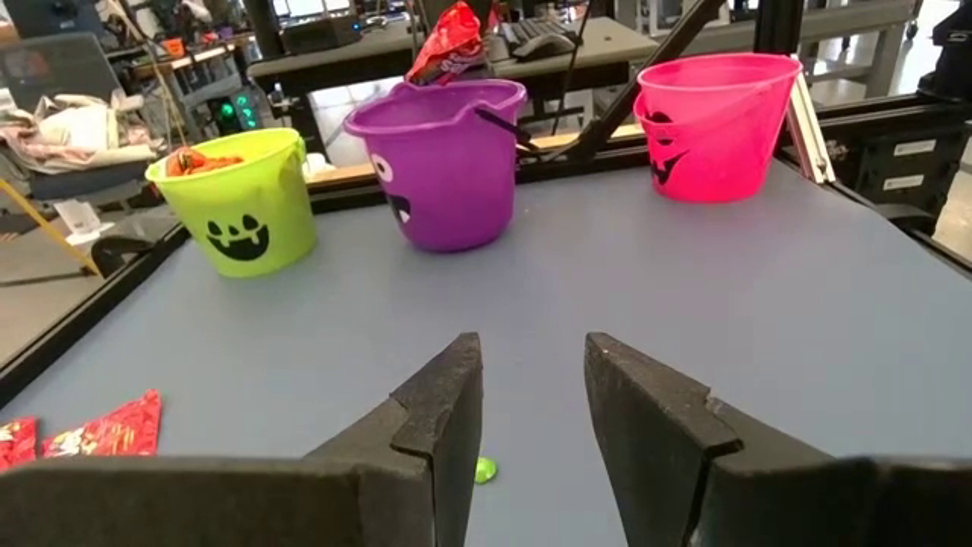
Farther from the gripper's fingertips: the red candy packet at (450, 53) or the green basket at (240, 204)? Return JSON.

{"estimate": "green basket"}

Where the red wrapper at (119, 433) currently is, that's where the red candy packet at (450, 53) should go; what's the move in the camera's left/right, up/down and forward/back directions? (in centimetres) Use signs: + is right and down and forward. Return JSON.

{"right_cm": -21.5, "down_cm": 28.1, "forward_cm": -6.7}

